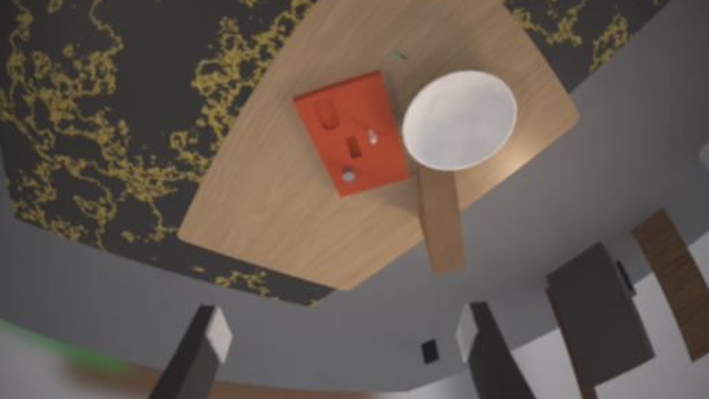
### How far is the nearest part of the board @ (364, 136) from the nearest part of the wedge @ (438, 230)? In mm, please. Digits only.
15

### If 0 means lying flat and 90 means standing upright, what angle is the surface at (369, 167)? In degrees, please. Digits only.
0

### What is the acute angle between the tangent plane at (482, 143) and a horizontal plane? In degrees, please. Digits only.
53

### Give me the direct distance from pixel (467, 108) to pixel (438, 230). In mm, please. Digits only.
187

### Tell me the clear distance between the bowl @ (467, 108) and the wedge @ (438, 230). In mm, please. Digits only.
32

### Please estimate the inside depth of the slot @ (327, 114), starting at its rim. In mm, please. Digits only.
6

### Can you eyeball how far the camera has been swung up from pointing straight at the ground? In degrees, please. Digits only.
47

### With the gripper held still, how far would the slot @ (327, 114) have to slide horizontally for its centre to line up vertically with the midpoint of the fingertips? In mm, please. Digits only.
89

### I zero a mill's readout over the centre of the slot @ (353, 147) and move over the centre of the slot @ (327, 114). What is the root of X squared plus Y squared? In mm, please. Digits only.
63

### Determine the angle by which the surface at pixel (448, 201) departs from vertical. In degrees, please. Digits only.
47

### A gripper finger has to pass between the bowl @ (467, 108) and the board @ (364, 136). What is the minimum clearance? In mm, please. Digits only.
17

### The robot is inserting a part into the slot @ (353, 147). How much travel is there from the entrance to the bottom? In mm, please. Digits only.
8

